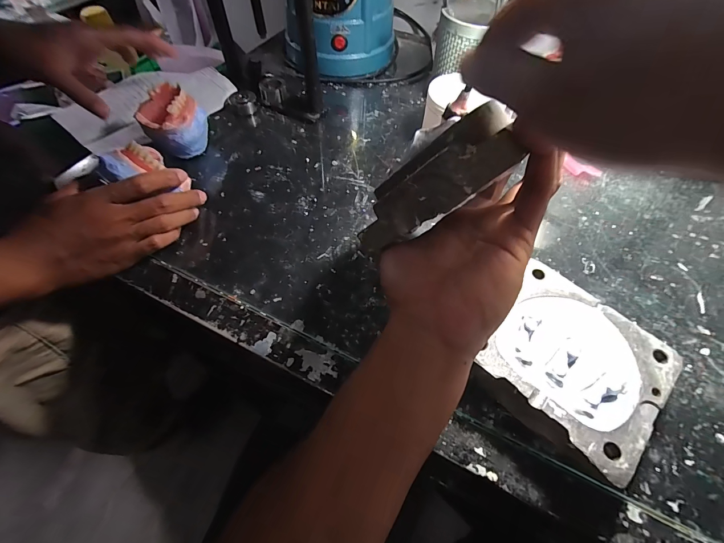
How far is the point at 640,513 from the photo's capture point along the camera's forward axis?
228 millimetres

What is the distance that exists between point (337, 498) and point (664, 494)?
9.00 inches

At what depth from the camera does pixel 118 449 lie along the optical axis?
62.1 centimetres

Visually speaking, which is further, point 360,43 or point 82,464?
point 82,464

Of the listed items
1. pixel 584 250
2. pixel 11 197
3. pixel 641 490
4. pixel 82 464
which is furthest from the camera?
pixel 82 464

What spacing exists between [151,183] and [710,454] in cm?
49.9

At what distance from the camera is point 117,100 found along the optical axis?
448 mm

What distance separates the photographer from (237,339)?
0.948 feet

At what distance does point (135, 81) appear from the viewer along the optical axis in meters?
0.456

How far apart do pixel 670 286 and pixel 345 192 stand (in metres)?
0.342

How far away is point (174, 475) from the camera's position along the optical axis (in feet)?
3.032

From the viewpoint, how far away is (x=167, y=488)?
923 millimetres

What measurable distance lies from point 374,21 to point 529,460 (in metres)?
0.550

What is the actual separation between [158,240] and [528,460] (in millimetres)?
361

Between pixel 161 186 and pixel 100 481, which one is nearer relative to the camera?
pixel 161 186

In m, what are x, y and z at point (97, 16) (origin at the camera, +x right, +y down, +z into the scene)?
(-0.427, -0.412, 0.544)

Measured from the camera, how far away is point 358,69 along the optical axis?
0.510 metres

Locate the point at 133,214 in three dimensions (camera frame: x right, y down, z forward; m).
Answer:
(-0.208, -0.052, 0.306)

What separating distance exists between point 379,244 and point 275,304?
4.83 inches

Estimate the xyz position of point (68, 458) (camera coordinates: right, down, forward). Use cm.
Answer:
(-78.0, 49.7, 89.2)

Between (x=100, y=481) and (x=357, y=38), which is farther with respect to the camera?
(x=100, y=481)

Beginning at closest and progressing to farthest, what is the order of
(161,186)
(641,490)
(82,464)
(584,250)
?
(641,490)
(161,186)
(584,250)
(82,464)

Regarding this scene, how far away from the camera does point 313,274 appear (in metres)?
0.323
